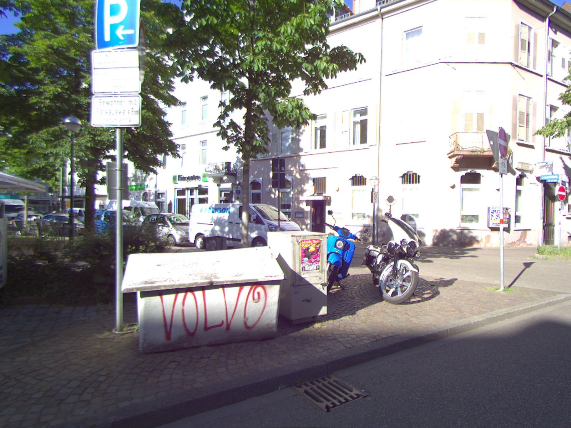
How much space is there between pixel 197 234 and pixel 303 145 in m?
11.4

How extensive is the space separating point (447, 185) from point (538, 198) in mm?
6258

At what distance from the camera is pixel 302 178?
2405 cm

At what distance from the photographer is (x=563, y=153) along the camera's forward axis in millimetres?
21122

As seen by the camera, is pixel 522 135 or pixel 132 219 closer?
pixel 132 219

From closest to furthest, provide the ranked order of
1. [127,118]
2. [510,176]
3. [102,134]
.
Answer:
[127,118], [102,134], [510,176]

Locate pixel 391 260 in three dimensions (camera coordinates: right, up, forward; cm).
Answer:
(189, -79, 613)

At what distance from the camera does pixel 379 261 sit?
265 inches

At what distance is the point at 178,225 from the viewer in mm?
17028

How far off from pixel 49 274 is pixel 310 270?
4386 mm

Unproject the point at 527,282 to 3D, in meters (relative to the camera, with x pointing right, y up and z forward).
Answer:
(5.66, -1.53, 7.88)

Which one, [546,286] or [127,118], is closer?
[127,118]

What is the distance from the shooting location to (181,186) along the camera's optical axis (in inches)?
1294

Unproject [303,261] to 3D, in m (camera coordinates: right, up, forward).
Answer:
(0.23, -0.57, 4.36)

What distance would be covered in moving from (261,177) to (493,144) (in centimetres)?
2048

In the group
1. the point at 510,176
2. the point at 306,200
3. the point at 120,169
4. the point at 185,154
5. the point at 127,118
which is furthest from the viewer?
the point at 120,169

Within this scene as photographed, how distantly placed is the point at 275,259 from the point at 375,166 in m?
17.1

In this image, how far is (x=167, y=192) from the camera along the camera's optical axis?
33961 millimetres

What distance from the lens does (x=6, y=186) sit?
47.7 ft

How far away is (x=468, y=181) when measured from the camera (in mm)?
18471

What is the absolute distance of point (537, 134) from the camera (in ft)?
64.5

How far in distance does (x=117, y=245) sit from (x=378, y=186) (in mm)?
16836

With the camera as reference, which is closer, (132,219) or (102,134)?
(132,219)
